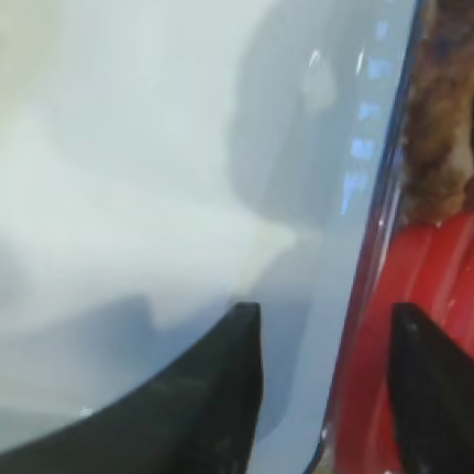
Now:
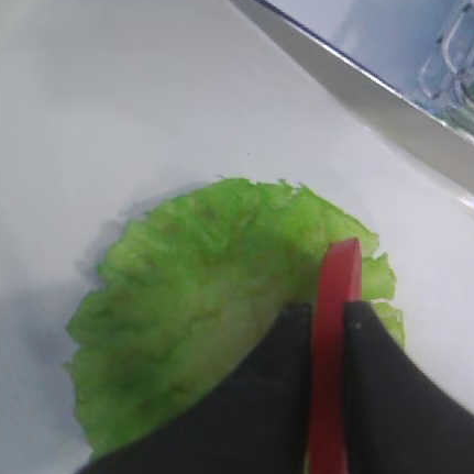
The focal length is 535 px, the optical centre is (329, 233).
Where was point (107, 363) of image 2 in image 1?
out of view
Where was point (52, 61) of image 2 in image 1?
out of view
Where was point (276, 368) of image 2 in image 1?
on the gripper
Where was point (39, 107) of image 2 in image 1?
out of view
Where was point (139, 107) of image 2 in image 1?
out of view
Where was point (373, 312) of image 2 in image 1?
on the gripper
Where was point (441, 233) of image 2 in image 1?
out of view
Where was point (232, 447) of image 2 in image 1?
on the gripper
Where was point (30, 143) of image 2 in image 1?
out of view
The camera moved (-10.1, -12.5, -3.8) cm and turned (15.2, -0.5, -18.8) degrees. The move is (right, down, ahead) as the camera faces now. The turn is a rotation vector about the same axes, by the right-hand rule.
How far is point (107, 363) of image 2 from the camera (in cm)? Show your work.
Same point in image 1: out of view, so can't triangulate
Depth by eye ≈ 18.4 cm
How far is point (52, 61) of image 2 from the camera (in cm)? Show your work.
Same point in image 1: out of view, so can't triangulate
Depth by eye ≈ 20.7 cm
